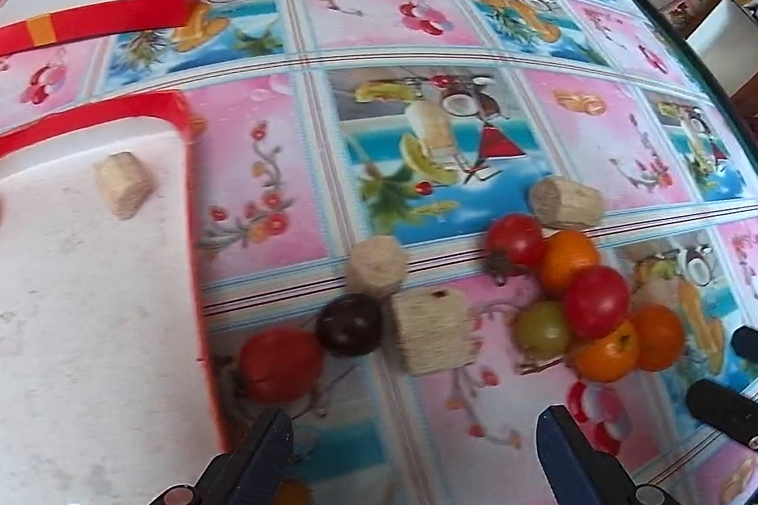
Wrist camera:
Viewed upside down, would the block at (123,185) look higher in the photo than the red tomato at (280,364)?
No.
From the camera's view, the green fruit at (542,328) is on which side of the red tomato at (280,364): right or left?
Right.
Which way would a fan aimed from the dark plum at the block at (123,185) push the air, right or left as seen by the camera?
Left.
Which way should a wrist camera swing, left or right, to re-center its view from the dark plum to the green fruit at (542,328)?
Right.
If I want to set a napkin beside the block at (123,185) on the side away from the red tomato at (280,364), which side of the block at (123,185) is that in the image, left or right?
Left.
